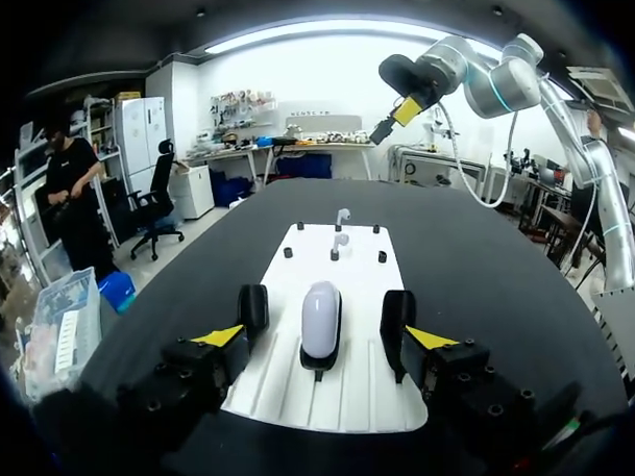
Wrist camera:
### Can you tell if the spot at pixel (487,323) is closer to the camera than the spot at pixel (243,198)? Write 1 for yes and 0 for no.
1

### depth of the spot at pixel (239,106)
~282.5 cm

### Need to know the nearer one: the spot at pixel (466,216) or the spot at pixel (192,144).
The spot at pixel (466,216)

### How far does the spot at pixel (192,144) sit from the spot at pixel (487,323)?
~398.0 cm

### what is distance of the spot at pixel (294,411) to the camera
~11.4 cm

### What's the length of the vector from the spot at pixel (243,198) to the spot at pixel (146,323)?
~266.5 cm

